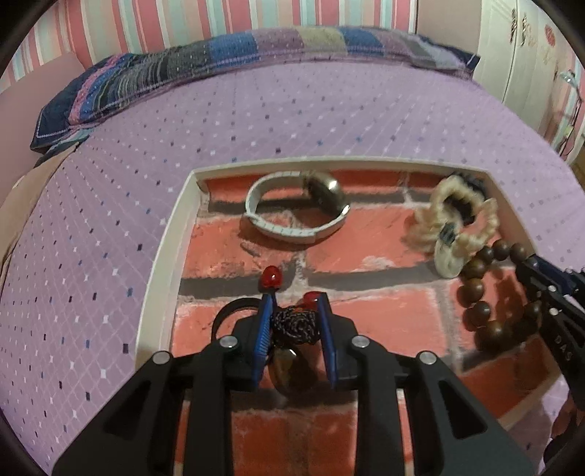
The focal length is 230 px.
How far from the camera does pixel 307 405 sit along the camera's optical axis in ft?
0.358

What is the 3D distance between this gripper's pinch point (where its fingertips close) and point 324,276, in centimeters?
3.8

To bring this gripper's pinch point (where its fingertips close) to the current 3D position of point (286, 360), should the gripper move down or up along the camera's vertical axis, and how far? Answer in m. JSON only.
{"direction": "down", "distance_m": 0.035}

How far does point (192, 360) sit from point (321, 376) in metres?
0.087

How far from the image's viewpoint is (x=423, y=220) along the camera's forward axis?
16.3cm

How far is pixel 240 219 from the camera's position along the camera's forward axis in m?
0.197

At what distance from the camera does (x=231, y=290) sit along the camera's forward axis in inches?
6.19

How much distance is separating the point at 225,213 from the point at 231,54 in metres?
0.711

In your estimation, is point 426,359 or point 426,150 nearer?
point 426,359

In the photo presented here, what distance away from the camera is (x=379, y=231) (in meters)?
0.180

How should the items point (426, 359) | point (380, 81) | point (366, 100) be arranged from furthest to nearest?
point (380, 81) → point (366, 100) → point (426, 359)

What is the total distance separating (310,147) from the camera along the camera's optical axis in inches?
10.03

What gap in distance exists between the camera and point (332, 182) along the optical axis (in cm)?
16.0

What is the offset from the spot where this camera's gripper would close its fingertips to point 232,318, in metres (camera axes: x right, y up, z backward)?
(-0.041, -0.019, -0.014)

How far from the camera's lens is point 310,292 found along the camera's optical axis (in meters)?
0.147

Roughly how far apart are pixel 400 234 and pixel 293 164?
112 mm

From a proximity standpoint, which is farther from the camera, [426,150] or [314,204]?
[426,150]

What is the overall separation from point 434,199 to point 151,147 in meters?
0.414

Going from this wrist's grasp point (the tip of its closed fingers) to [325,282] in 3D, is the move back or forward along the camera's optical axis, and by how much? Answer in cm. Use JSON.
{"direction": "forward", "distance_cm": 2.7}

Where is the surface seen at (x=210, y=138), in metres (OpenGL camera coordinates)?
(-0.121, 0.149, -0.292)

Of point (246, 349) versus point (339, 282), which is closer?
point (246, 349)

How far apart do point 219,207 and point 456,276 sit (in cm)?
22.4

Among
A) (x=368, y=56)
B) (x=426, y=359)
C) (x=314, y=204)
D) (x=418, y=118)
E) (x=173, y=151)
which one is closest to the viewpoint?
(x=426, y=359)

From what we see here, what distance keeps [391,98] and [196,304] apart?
0.486m

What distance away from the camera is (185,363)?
63 mm

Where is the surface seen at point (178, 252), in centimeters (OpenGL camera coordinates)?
(-9.2, -1.0, -16.6)

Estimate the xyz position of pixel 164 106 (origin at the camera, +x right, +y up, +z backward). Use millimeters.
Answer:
(-341, 356, -452)
